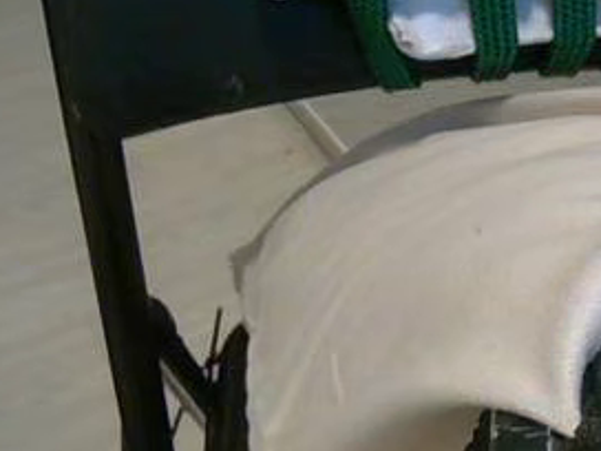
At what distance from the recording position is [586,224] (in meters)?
0.10

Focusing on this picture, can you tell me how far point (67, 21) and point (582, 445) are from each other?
12.06 inches

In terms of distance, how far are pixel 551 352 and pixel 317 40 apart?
266 millimetres

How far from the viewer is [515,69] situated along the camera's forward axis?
333mm

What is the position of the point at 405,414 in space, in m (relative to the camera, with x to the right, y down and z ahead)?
(0.012, 0.022, 0.104)

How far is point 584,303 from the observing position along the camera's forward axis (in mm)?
88

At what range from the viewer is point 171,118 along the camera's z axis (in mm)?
360

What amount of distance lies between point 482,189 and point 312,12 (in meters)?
0.20

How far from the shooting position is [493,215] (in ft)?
0.41

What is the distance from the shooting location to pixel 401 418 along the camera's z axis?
104 mm

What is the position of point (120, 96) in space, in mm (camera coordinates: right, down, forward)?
(-66, -49, 356)

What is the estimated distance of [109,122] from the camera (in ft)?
1.18

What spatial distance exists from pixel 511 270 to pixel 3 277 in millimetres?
1003

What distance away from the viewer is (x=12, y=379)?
0.97 m

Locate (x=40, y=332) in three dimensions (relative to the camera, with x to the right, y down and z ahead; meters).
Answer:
(-0.265, 0.112, 0.998)

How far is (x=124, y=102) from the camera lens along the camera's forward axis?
35.7 centimetres
